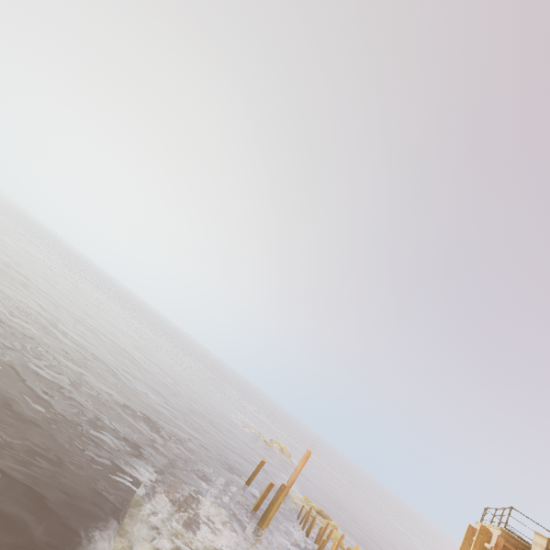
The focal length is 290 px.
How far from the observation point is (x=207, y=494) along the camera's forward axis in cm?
1915

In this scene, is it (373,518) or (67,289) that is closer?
(67,289)

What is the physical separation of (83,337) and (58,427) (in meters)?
21.7

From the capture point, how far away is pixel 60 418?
1561 cm

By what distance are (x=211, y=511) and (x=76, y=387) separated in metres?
12.4

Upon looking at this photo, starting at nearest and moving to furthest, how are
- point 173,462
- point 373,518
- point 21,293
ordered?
point 173,462
point 21,293
point 373,518

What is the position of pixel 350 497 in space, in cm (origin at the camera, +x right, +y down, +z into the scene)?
(1808, 5343, 6856)

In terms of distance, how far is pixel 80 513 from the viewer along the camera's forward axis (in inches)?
425

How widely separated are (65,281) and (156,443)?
60407mm

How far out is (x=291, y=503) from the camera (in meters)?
28.0

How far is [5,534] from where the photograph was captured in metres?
8.35

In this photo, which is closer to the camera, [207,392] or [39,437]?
[39,437]

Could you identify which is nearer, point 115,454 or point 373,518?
point 115,454

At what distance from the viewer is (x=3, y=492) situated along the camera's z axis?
950cm

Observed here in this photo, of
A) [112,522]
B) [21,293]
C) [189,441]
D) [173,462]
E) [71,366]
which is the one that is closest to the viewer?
[112,522]

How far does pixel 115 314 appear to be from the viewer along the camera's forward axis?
74684mm

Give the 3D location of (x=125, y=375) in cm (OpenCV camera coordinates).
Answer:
(-1599, 1084, 3147)

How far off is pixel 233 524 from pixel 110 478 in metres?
8.82

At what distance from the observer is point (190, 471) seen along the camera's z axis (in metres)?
20.6

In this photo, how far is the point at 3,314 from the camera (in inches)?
922

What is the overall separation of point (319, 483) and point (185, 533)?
5294 cm

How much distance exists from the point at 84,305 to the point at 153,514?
5252cm

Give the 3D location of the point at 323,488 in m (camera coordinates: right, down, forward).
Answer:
(9.19, 40.19, 53.92)
